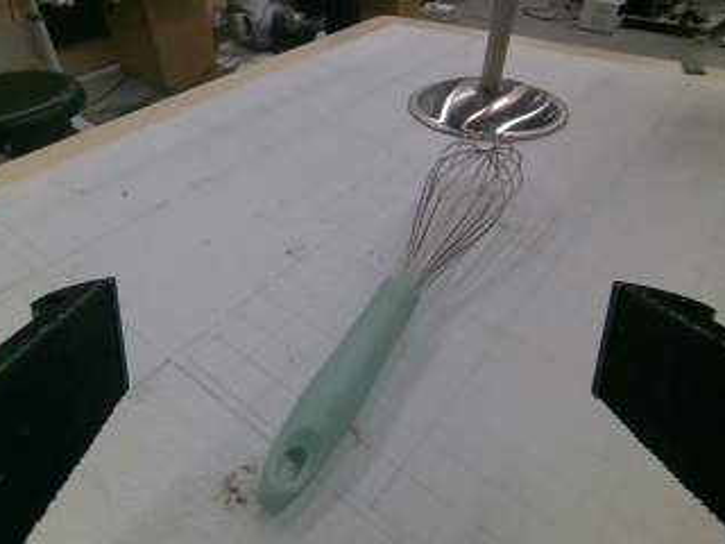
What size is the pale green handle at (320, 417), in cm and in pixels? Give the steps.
Actual size ≈ 12.6 cm
Endpoints: (260, 504), (411, 289)
Size in pixels = √((411 − 260)² + (504 − 289)²) = 263 px
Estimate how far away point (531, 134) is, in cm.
43.0
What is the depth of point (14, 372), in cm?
6.3
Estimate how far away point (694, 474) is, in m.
0.073
